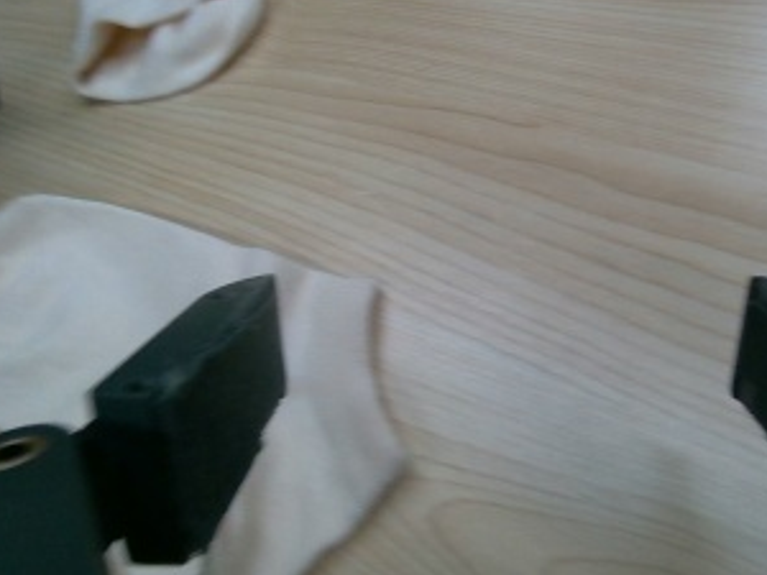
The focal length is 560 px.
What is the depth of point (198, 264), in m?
0.19
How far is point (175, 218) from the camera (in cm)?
20.6
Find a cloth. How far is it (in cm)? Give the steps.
Pixel: (170, 16)
Opposite edges: (77, 34), (251, 34)
Apparent span = 251 - 77 = 174 px
Physical span ≈ 7.8 cm
Distance from the camera = focal length × physical span / apparent span = 560 × 7.8 / 174 = 25.1 cm
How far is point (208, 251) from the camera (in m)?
0.19
